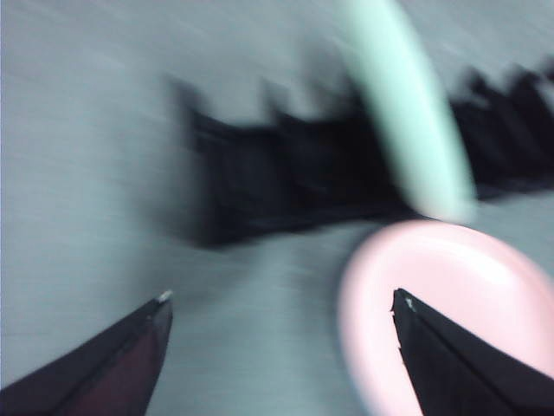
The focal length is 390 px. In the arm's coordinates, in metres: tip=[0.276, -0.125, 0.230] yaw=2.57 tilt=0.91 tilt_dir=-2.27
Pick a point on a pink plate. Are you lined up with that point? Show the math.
Pink plate: pixel (468, 275)
Going straight down, the gripper lands at: (242, 389)
Offset right in the picture ~ 0.208 m
Offset up in the picture ~ 0.100 m
Picture right, in the arm's axes = (cos(yaw), sin(yaw)) = (cos(2.57), sin(2.57)) = (-0.841, 0.541)
Picture up, in the arm's axes = (-sin(yaw), cos(yaw)) = (-0.541, -0.841)
Move = offset right * picture right + offset up * picture up = 0.208 * (-0.841, 0.541) + 0.100 * (-0.541, -0.841) = (-0.229, 0.028) m
Goal = tip + move = (0.276, -0.125) + (-0.229, 0.028) = (0.047, -0.097) m
Length of the move = sqrt((-0.229)**2 + 0.028**2) = 0.231 m
Lined up (within 0.02 m)? 0.231 >= 0.02, so no
